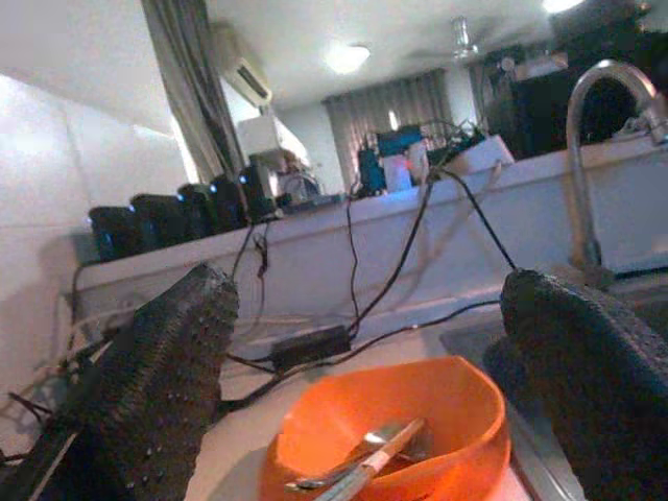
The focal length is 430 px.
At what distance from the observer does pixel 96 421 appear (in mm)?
56

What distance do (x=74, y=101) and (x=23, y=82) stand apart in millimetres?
128

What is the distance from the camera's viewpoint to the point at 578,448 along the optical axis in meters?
0.072

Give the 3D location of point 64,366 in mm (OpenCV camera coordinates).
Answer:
(-433, 186, 672)

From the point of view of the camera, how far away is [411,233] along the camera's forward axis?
0.644m

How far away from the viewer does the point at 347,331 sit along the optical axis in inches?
27.58

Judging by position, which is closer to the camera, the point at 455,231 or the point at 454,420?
the point at 454,420

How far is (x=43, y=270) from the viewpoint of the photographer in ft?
2.417

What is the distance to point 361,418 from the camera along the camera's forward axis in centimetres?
41.9

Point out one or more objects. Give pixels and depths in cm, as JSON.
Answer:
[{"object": "pale handle", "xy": [360, 468], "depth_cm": 26.5}]

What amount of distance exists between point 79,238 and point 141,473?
919 mm

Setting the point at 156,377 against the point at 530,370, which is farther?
the point at 530,370

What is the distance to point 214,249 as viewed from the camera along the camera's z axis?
2.418ft

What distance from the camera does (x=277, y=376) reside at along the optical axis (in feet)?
2.054

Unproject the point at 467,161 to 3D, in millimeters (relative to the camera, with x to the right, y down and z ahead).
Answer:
(208, -141, 665)

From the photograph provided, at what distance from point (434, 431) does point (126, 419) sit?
0.375 m

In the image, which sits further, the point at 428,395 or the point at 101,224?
the point at 101,224

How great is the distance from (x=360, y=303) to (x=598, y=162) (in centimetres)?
44.5
